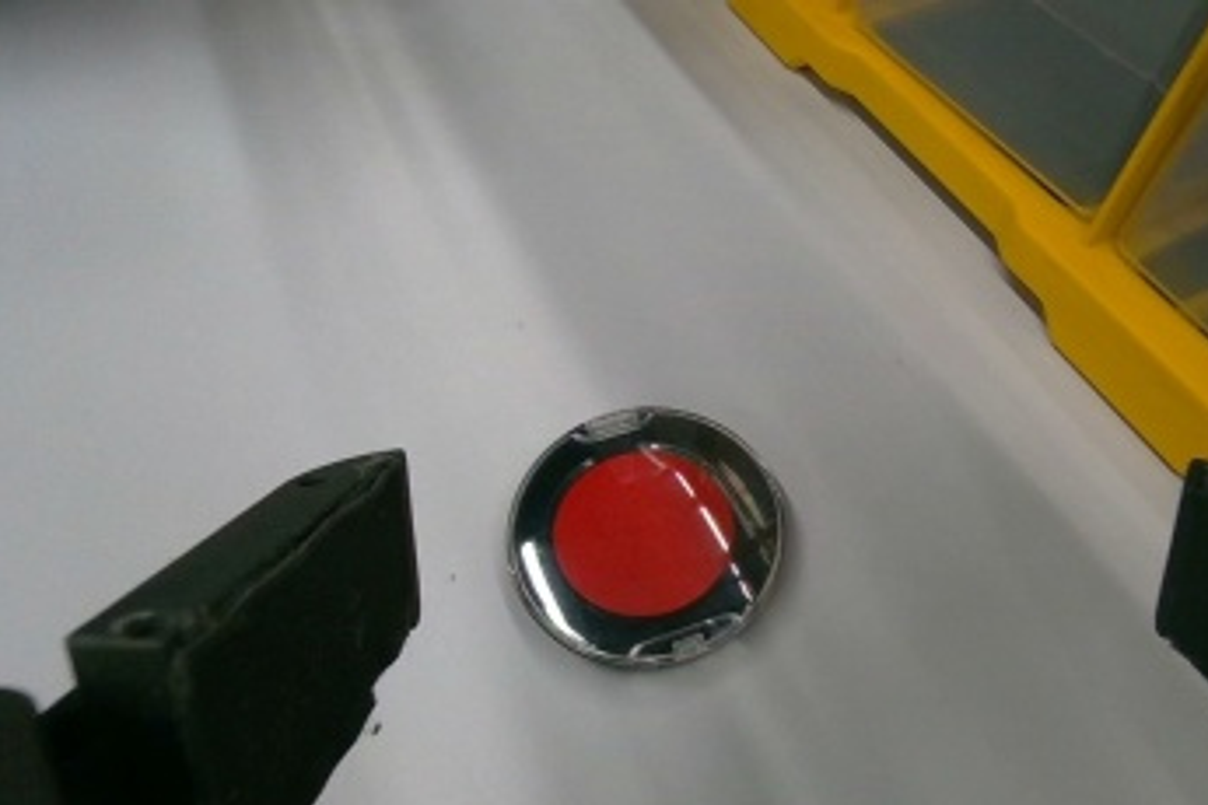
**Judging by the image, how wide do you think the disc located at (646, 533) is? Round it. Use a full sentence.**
The disc located at (646, 533) measures 0.06m across.

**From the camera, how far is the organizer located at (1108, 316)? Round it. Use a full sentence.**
The organizer located at (1108, 316) appears at a camera distance of 0.19m.

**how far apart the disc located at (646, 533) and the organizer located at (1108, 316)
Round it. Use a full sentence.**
The actual distance between the disc located at (646, 533) and the organizer located at (1108, 316) is close to 0.13m.

